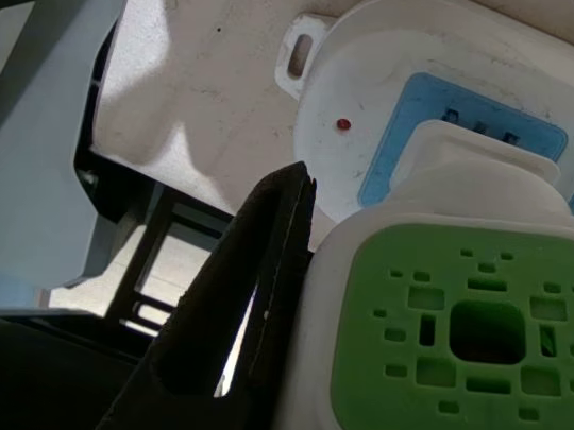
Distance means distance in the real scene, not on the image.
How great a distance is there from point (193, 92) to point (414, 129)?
0.06 m

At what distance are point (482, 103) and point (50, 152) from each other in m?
0.78

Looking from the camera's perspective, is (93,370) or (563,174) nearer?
(563,174)

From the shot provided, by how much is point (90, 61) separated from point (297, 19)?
65.1 cm

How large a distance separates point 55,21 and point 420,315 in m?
0.75

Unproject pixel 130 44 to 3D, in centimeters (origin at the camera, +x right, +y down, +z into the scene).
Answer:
(-3.5, -3.9, 16.8)

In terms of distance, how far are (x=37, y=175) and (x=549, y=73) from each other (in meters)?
0.81

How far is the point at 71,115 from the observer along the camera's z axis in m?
0.81

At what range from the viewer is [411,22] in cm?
13.2

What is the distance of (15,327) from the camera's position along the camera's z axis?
0.44 metres

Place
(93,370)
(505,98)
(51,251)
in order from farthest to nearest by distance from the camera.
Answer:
(51,251)
(93,370)
(505,98)

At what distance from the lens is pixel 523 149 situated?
5.38 inches

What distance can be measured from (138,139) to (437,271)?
0.12 meters

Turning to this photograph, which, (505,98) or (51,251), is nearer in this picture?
(505,98)

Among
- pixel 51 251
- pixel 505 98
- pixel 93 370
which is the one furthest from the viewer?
pixel 51 251

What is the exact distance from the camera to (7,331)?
0.43 meters

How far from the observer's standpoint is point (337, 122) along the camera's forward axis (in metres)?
0.14

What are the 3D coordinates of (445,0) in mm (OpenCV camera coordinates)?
(32, -43, 135)

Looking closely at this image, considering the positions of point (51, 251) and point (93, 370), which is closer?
point (93, 370)

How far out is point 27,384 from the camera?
404mm

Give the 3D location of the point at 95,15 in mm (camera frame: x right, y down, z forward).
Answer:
(-186, -198, 731)

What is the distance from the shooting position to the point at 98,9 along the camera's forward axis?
72.5 centimetres

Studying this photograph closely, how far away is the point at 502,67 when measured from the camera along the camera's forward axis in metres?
0.13
